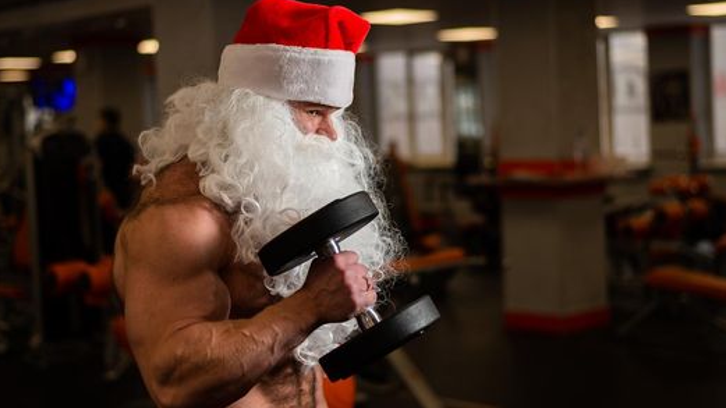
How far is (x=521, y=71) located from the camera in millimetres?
6978

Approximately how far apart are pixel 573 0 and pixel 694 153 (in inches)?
112

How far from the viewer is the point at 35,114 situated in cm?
1521

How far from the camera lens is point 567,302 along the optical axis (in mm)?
6977

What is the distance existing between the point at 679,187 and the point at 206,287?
6423 millimetres

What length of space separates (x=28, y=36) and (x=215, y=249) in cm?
996

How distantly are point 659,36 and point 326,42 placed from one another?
424 inches

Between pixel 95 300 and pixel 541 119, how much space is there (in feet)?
10.3

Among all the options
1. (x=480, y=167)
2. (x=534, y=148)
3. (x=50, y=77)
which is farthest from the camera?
(x=50, y=77)

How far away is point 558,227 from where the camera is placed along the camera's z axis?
690cm

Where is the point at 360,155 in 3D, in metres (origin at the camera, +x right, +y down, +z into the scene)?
(-0.01, -0.09, 1.86)

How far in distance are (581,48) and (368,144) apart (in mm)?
5246

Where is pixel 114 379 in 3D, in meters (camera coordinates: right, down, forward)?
(-1.48, 1.05, 6.10)

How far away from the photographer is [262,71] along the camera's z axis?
5.69ft

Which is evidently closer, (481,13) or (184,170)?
(184,170)

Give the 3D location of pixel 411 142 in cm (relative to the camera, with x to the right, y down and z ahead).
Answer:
(72, -90, 1508)

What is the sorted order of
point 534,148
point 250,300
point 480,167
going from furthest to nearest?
point 480,167 → point 534,148 → point 250,300

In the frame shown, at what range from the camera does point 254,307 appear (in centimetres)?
166

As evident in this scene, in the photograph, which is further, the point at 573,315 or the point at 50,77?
the point at 50,77

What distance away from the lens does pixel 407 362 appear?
4443 millimetres

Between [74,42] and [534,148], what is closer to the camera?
[534,148]

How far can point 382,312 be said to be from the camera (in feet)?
17.1

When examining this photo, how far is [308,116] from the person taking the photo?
70.4 inches
